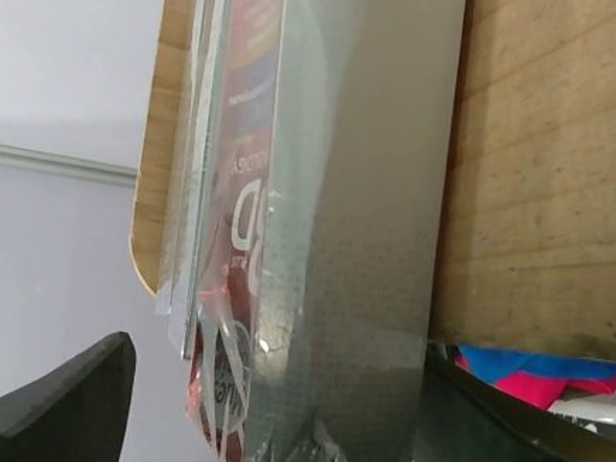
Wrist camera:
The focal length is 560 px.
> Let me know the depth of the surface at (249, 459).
Roughly 9.5 centimetres.
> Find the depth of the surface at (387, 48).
Roughly 10.2 centimetres.
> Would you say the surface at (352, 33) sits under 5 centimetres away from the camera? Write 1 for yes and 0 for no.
0
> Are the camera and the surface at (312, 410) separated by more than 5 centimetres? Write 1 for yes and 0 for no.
1
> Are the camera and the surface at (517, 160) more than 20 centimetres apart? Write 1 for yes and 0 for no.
0
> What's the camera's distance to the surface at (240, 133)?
Roughly 11.7 centimetres.
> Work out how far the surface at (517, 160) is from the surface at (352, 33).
Roughly 3.6 centimetres.
